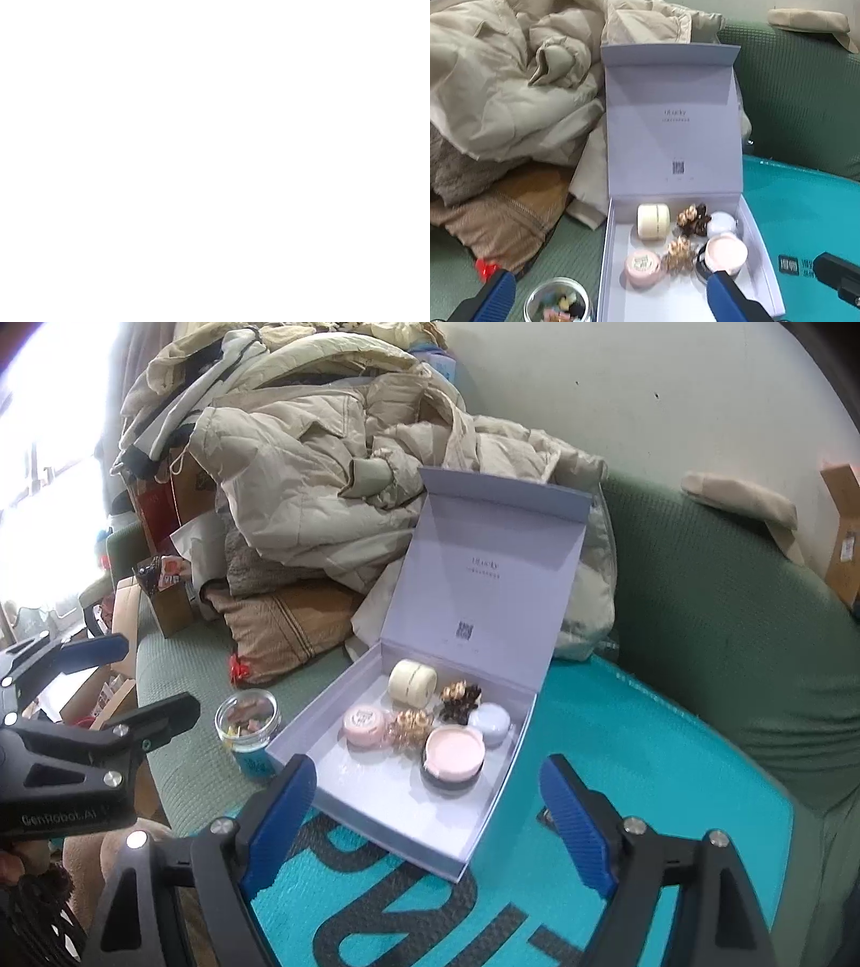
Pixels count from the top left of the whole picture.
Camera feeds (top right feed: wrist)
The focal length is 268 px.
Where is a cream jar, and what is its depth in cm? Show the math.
Pixel: (653, 221)
Edges: (653, 204), (653, 240)
Size in pixels = 240 − 204 = 36 px
True size ≈ 5.5 cm
Depth = focal length × true size / size in pixels = 268 × 5.5 / 36 = 40.9 cm
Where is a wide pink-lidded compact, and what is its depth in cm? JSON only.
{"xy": [725, 257], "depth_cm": 31.2}
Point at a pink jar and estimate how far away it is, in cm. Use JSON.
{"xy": [642, 267], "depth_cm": 33.6}
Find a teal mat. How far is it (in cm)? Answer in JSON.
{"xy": [816, 222], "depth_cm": 39.6}
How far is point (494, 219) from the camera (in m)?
0.388
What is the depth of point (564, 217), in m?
0.478
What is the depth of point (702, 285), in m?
0.340
